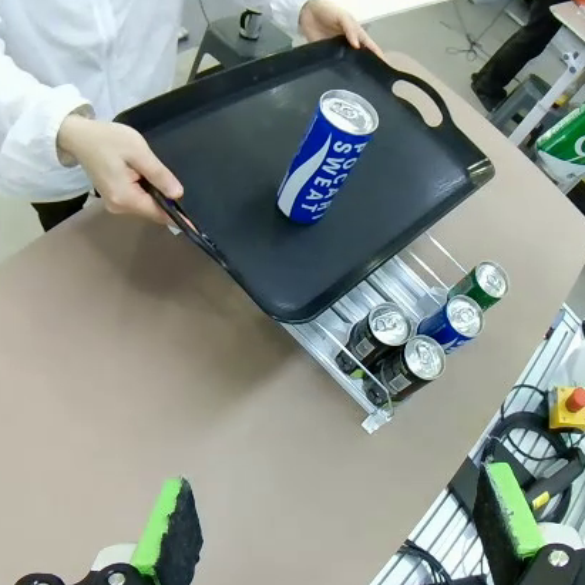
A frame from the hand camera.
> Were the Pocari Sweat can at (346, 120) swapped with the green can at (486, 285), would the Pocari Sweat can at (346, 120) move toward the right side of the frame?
yes
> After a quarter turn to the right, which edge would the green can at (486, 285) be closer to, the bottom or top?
bottom
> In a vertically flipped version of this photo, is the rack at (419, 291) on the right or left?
right
